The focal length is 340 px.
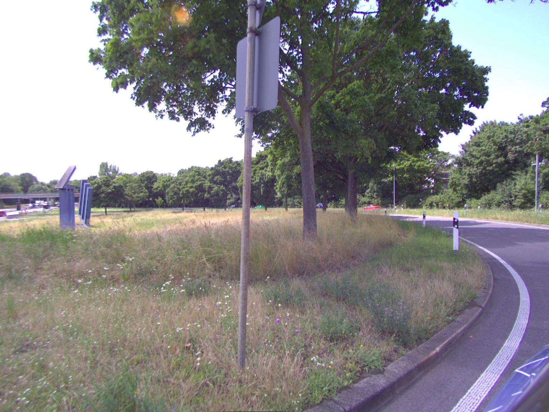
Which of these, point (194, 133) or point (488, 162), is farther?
point (488, 162)

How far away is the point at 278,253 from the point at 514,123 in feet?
220

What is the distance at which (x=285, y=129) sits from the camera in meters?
11.5

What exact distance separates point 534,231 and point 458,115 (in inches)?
259

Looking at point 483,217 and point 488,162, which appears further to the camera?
point 488,162

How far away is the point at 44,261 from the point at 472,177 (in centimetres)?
5567

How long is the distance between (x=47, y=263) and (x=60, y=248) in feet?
3.63

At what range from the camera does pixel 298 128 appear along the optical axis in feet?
30.9

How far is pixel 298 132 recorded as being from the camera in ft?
31.1

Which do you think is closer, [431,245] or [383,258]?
[383,258]

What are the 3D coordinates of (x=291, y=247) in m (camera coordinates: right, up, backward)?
(0.31, -0.75, -6.44)

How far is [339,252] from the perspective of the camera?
8138 mm

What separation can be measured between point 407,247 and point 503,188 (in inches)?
1683

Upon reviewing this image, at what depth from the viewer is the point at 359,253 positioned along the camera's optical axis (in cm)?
858

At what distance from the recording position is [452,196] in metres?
55.4

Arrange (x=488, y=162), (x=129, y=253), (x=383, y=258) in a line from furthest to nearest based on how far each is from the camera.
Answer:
(x=488, y=162) → (x=383, y=258) → (x=129, y=253)

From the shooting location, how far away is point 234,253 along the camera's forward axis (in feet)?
21.2

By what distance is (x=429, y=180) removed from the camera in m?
67.5

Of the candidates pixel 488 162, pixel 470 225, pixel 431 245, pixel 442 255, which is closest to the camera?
pixel 442 255

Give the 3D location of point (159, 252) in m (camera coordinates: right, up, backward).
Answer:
(-2.24, -0.87, -6.49)

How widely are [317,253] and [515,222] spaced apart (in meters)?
22.1

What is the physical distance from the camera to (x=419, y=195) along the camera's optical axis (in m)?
64.0

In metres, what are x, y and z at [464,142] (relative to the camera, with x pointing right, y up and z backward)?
(29.16, 9.43, -54.59)
